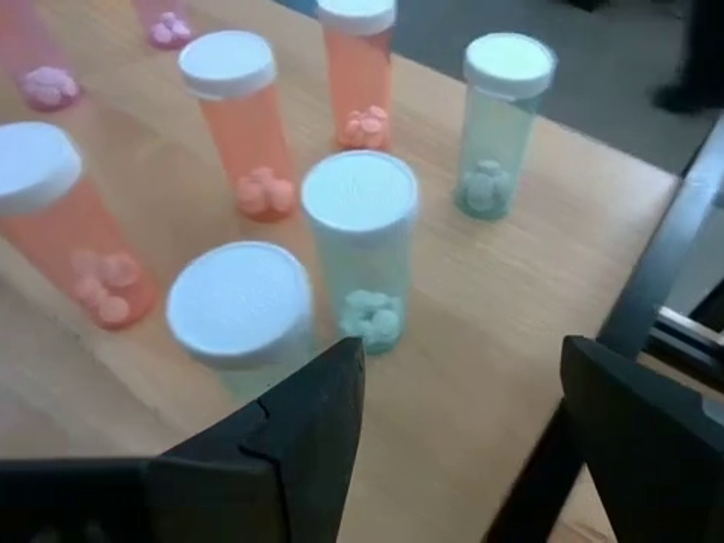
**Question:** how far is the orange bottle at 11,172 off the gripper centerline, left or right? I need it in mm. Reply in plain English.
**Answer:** Close to 104 mm left.

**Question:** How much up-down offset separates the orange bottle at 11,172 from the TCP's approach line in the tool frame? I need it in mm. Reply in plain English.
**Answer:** Moving 38 mm up aligns it.

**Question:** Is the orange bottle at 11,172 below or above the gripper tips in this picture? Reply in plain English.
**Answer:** The orange bottle at 11,172 appears above the gripper tips in the picture.

